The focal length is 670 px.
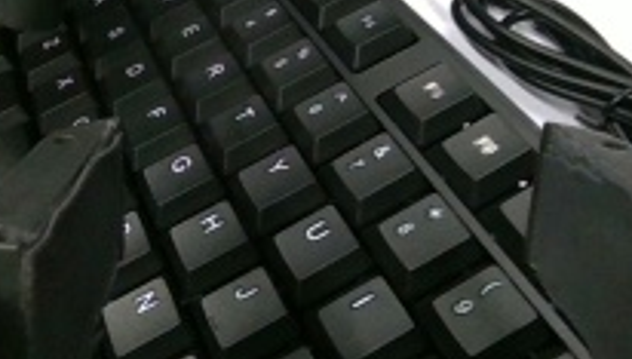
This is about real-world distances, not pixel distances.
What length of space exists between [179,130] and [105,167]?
80mm

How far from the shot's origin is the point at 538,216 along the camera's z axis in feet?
0.326

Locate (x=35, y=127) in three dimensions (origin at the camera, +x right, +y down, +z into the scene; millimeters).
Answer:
(-78, -14, 179)

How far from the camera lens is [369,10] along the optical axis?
173mm

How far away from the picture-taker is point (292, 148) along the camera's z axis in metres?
0.153

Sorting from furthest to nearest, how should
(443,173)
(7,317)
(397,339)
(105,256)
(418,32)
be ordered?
(418,32) → (443,173) → (397,339) → (105,256) → (7,317)

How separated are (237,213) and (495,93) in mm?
65

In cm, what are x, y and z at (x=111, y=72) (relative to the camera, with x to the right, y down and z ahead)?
(-5.7, -3.0, 18.0)

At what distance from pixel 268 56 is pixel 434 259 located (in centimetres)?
7.4

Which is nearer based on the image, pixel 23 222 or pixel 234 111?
pixel 23 222

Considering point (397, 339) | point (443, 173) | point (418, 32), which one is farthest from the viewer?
point (418, 32)

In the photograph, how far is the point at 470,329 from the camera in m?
0.123

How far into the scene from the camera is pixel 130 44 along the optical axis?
0.185m

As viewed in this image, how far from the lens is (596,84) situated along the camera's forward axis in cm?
16.2

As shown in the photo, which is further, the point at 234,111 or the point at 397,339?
the point at 234,111

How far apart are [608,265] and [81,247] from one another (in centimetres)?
6.2

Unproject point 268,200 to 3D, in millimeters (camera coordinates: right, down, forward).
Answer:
(-11, 4, 146)

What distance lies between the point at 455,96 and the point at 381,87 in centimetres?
1.9

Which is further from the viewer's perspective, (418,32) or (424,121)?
(418,32)

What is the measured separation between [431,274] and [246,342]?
0.037m

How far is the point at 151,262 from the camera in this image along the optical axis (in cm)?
14.4

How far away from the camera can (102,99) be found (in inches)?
7.11

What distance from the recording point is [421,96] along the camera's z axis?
154 mm
